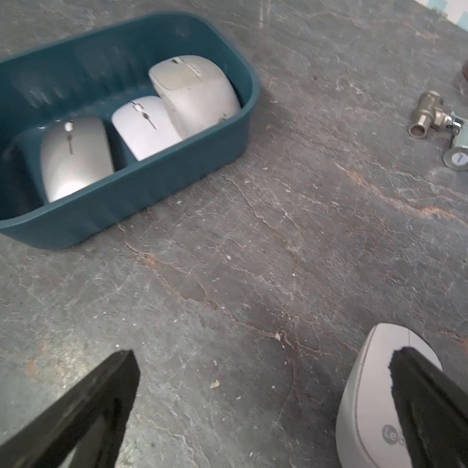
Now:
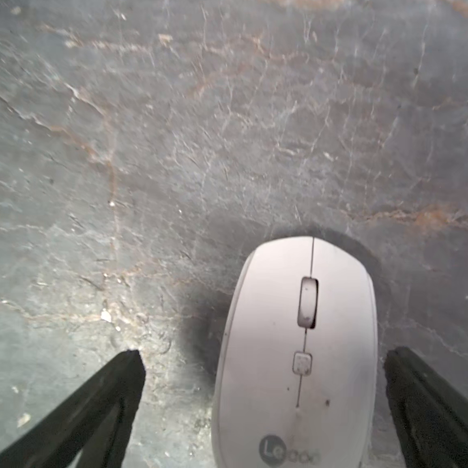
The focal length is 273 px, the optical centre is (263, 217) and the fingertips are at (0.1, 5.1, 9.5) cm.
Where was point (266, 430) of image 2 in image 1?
[386, 422]
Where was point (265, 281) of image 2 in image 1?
[384, 344]
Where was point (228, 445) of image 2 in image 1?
[362, 425]
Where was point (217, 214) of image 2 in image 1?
[350, 300]
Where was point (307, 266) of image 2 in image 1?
[408, 341]
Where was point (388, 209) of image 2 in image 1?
[447, 330]
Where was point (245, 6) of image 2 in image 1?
[377, 202]
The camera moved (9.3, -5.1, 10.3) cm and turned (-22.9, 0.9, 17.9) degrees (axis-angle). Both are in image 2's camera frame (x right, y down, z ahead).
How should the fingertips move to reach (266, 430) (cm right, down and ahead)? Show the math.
In image 1: (386, 422)
Lens distortion: small
Corrected for the turn = (386, 422) rotated by (22.9, -0.9, -17.9) degrees = (395, 249)
Disparity in y = 249 − 430 = -181 px
Pixels from centre = 249 − 217 = 32 px
Depth = (focal length × move down − pixels from centre × move ahead) / disparity = (273 × (-5.1) − 32 × 10.3) / (-181) = (-1392.3 − 329.6) / (-181) = -1721.9 / (-181) = 9.5 cm
Right of the camera ≈ 0.1 cm
Down from the camera ≈ 7.0 cm
Offset = (right, down, depth) − fingertips = (0.1, 7.0, 9.5) − (0.1, 5.1, 9.5) = (0.0, 1.9, 0.0) cm
Between the fingers? maybe
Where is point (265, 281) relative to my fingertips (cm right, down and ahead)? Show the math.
In image 1: (384, 344)
Lens distortion: small
Corrected for the turn = (384, 344) rotated by (22.9, -0.9, -17.9) degrees = (385, 190)
Disparity in x = 385 − 265 = 120 px
Pixels from centre = 385 − 263 = 122 px
Depth = (focal length × move right − pixels from centre × move ahead) / disparity = (273 × 9.3 − 122 × 10.3) / 120 = (2538.9 − 1256.6) / 120 = 1282.3 / 120 = 10.7 cm
Right of the camera ≈ 0.1 cm
Down from the camera ≈ 2.3 cm
Offset = (right, down, depth) − fingertips = (0.1, 2.3, 10.7) − (0.1, 5.1, 9.5) = (0.0, -2.8, 1.2) cm
Between the fingers? no
